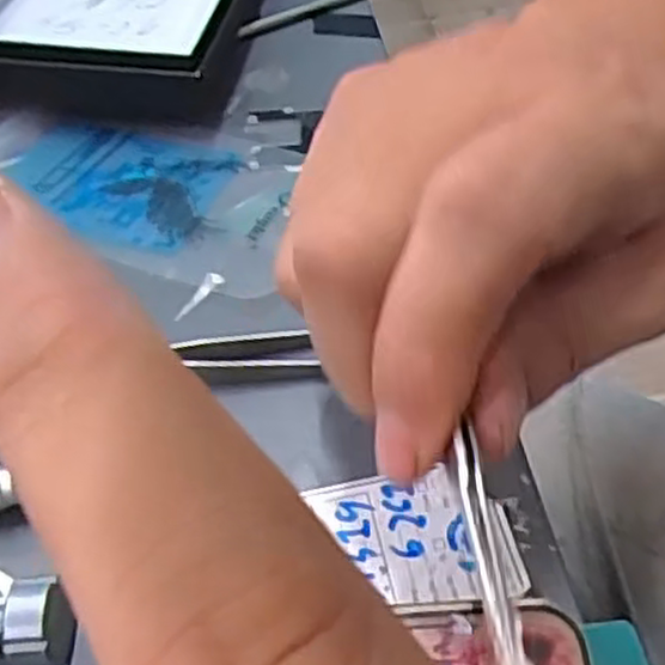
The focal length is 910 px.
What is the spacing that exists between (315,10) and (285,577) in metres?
0.328

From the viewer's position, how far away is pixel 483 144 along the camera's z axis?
0.499 feet

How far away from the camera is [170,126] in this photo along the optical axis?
31.9cm

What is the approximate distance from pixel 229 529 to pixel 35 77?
280 millimetres

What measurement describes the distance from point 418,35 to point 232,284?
1.792 metres

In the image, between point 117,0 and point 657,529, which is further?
point 657,529

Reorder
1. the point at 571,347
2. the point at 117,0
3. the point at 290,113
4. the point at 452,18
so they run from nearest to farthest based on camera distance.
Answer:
the point at 571,347 → the point at 290,113 → the point at 117,0 → the point at 452,18

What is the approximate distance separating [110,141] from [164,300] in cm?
8.4

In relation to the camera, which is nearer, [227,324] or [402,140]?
[402,140]

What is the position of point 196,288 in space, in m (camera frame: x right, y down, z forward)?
(-0.039, -0.013, 0.260)

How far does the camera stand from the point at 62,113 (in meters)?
0.321

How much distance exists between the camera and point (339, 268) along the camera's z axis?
6.13 inches

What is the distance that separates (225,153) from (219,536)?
25.2 cm

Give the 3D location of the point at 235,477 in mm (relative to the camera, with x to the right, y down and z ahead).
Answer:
(-8, 12, 72)

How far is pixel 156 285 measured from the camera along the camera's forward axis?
10.38 inches

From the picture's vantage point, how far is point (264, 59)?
1.130 ft

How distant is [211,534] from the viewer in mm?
69

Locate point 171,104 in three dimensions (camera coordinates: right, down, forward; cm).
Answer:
(-5.7, -8.1, 32.0)

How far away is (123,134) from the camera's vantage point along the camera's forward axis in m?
0.317

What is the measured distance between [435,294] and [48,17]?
0.840 feet

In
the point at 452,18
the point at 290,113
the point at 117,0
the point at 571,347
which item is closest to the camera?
the point at 571,347

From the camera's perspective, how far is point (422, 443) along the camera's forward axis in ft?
0.510

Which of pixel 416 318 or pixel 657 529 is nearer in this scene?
pixel 416 318
